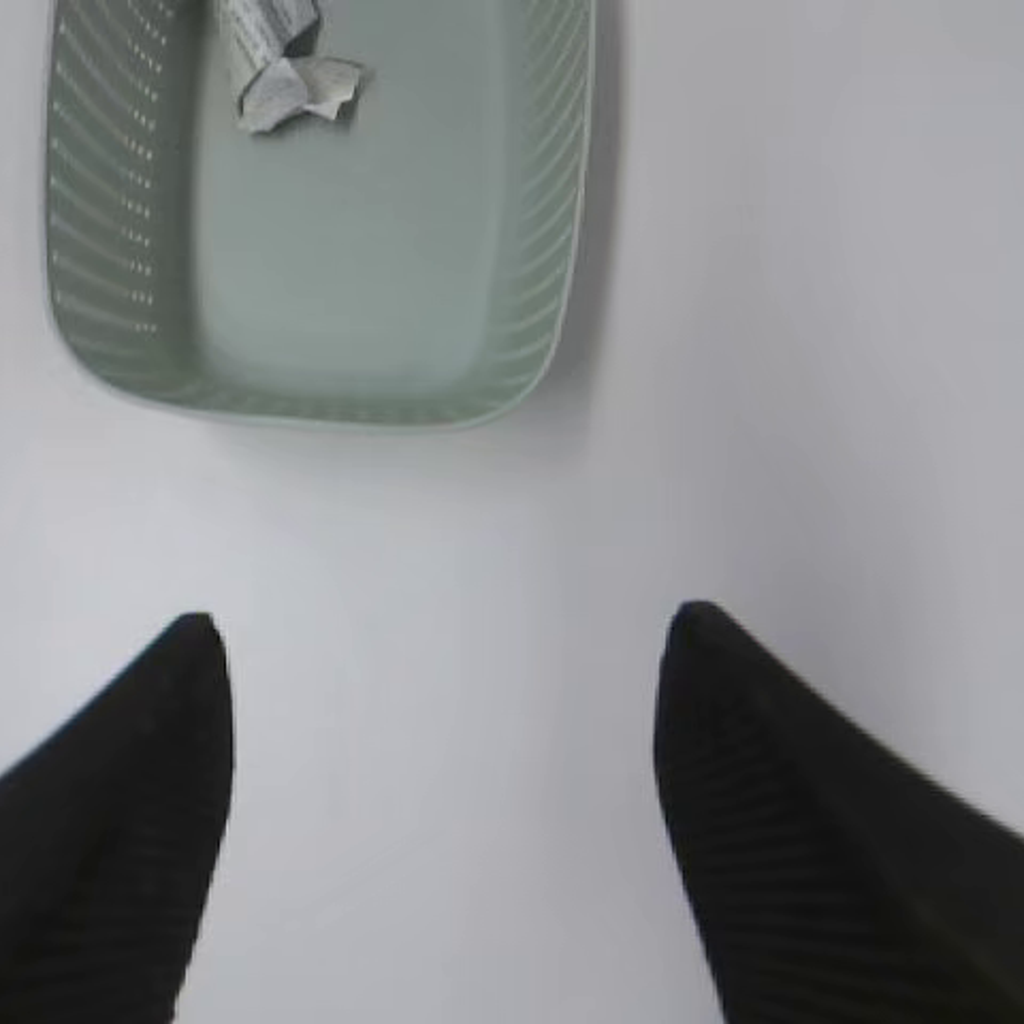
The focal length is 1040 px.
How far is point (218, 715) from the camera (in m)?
0.115
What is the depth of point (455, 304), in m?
0.378
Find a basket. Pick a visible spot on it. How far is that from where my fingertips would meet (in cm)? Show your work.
Where the fingertips would meet: at (447, 692), depth ~ 12.1 cm
Basket: at (528, 321), depth ~ 33.9 cm
Ahead = object depth - fingertip depth = 33.9 - 12.1 = 21.8 cm
Right of the fingertips ~ 2.4 cm
Down from the fingertips ~ -7.5 cm
Distance = sqrt(ahead**2 + right**2 + down**2) = sqrt(21.8**2 + 2.4**2 + (-7.5)**2) = 23.2 cm
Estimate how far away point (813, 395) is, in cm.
38.4
